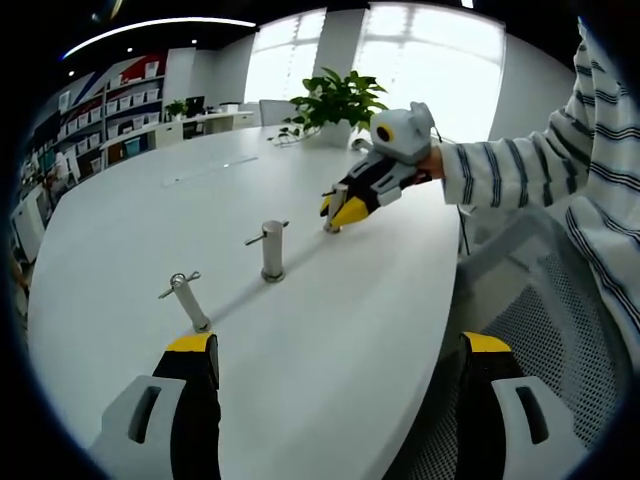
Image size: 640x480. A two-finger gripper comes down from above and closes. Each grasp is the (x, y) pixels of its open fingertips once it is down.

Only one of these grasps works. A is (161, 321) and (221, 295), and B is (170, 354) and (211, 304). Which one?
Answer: A

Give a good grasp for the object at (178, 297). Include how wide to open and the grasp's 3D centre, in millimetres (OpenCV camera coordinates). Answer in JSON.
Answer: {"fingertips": [[163, 299], [220, 308]], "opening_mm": 58, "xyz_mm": [-118, 49, 139]}

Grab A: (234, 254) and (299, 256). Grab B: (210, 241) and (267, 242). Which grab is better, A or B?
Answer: A

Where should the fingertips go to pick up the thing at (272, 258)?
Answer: [[239, 248], [303, 257]]

